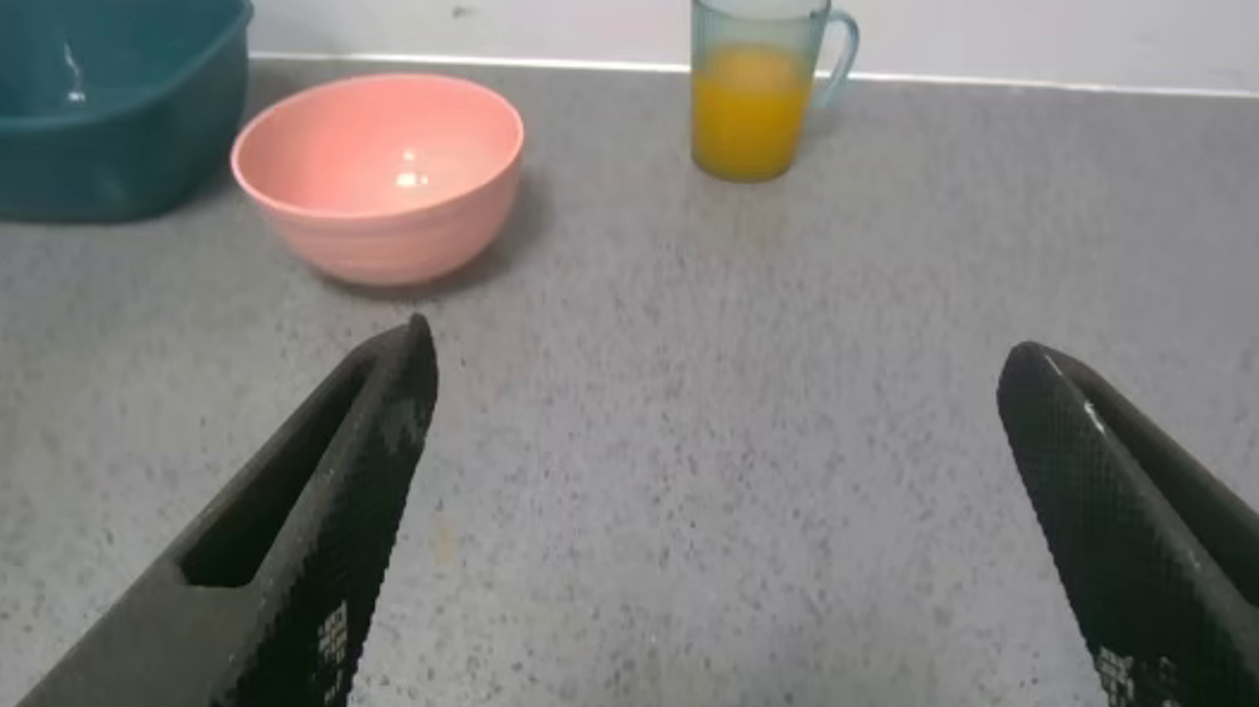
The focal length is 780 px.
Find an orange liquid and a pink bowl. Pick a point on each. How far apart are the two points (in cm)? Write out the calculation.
Orange liquid: at (756, 75), depth ≈ 46.4 cm
Pink bowl: at (378, 158), depth ≈ 46.7 cm
Offset across the image ≈ 23.3 cm
Depth offset = 46.7 − 46.4 = 0.3 cm
Straight-line distance = √(offset across the image² + depth offset²) = √(23.3² + 0.3²) = 23.3 cm
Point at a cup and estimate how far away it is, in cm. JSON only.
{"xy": [744, 120], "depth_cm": 48.6}
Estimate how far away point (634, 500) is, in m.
0.34
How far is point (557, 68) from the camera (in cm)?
63.9
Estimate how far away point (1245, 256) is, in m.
0.48
